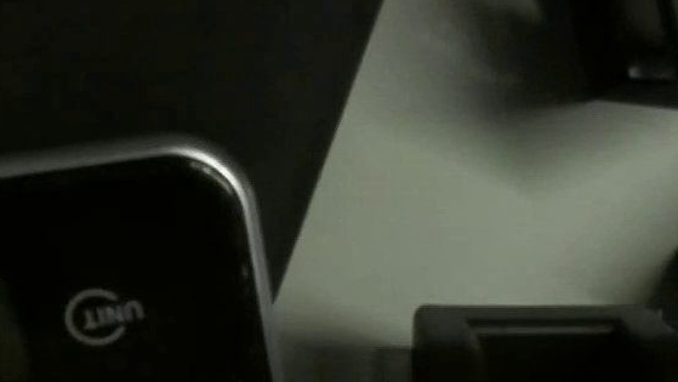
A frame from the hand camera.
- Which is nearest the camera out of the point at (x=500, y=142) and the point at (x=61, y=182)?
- the point at (x=61, y=182)
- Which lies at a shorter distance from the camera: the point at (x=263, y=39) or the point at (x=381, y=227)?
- the point at (x=263, y=39)
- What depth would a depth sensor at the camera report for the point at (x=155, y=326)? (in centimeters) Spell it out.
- sixteen centimetres
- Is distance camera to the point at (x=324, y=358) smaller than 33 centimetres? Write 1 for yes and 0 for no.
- 1
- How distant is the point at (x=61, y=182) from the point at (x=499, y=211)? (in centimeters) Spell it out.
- ten centimetres
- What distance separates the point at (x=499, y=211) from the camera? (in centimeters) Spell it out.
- twenty centimetres
